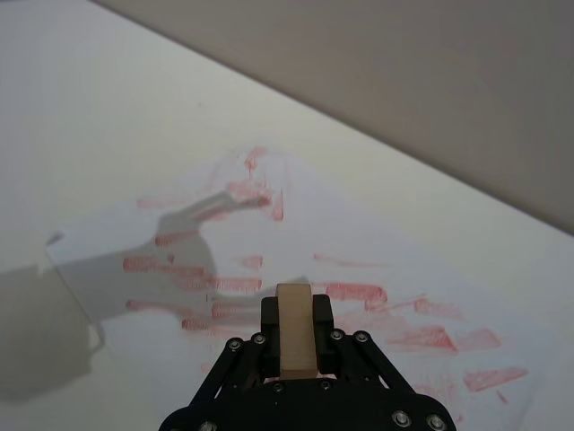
Question: Which object lies further away from the lens, the spot at (x=466, y=211) or the spot at (x=536, y=344)?
Answer: Farther: the spot at (x=466, y=211)

Question: How far apart, point to point, are the spot at (x=413, y=122) and the spot at (x=536, y=344)?
Answer: About 22.7 cm, straight-line.

Question: How far into the scene is the spot at (x=261, y=180), counting from the camera?
Answer: I'd estimate 32.0 cm.

Question: Which of the spot at (x=509, y=333) and the spot at (x=395, y=223) is the camera farther from?
Answer: That would be the spot at (x=395, y=223).

Question: Determine whether the spot at (x=349, y=286) is located at a distance greater than 50 cm from the camera. Answer yes or no.
Answer: No

Question: Measure the spot at (x=509, y=333) to the spot at (x=261, y=180), straight line.
Answer: About 22.0 cm.

